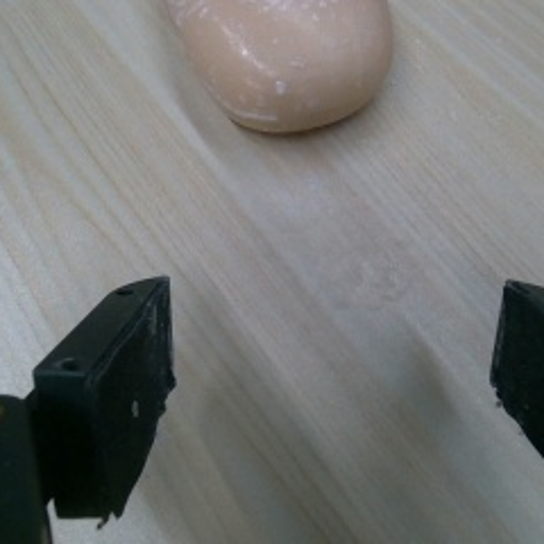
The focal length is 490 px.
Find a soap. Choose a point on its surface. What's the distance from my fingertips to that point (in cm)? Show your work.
Where the fingertips would meet: at (323, 300), depth ≈ 11.2 cm
Soap: at (289, 55), depth ≈ 12.0 cm
Ahead = object depth - fingertip depth = 12.0 - 11.2 = 0.8 cm
Right of the fingertips ≈ -0.8 cm
Down from the fingertips ≈ -5.9 cm
Straight-line distance = √(ahead² + right² + down²) = √(0.8² + (-0.8)² + (-5.9)²) = 6.0 cm
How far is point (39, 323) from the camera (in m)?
0.123
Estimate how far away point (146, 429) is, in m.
0.080
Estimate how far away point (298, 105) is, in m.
0.124
